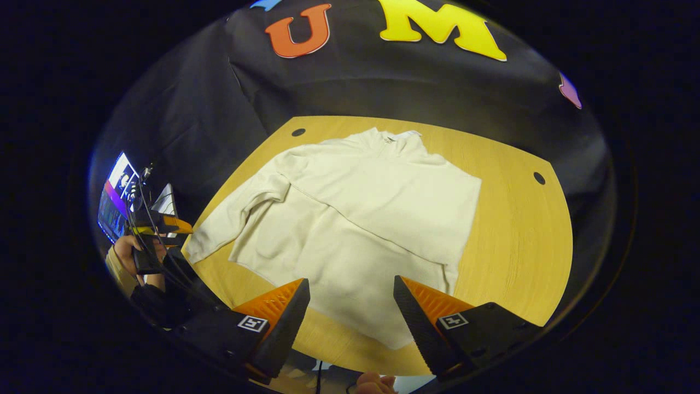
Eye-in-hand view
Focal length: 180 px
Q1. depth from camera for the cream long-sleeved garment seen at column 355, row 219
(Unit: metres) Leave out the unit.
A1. 0.325

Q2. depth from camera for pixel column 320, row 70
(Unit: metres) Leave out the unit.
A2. 0.444

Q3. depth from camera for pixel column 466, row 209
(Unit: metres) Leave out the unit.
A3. 0.298

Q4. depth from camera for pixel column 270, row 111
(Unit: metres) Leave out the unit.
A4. 0.704

